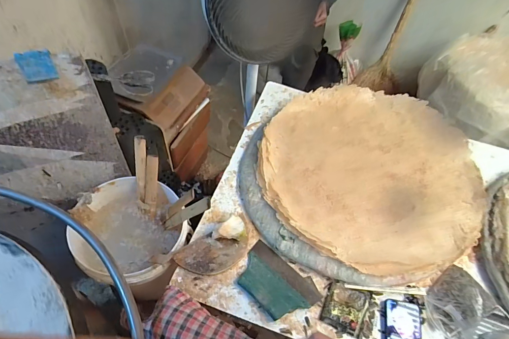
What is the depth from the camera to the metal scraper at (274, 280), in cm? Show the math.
Opposite edges: (251, 249), (319, 302)
Real size across the view ≈ 20.1 cm
Size in the image = √((319 − 251)² + (302 − 249)²) = 86 px
Focal length ≈ 300 px
Depth = focal length × real size ÷ size in the image = 300 × 20.1 ÷ 86 = 70.1 cm
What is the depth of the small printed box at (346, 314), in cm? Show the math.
Opposite edges: (320, 310), (372, 327)
Real size across the view ≈ 12.3 cm
Size in the image = √((372 − 320)² + (327 − 310)²) = 55 px
Depth = focal length × real size ÷ size in the image = 300 × 12.3 ÷ 55 = 67.1 cm
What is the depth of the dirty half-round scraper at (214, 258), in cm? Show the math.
Opposite edges: (178, 250), (242, 258)
Real size across the view ≈ 15.5 cm
Size in the image = √((242 − 178)² + (258 − 250)²) = 64 px
Depth = focal length × real size ÷ size in the image = 300 × 15.5 ÷ 64 = 72.7 cm
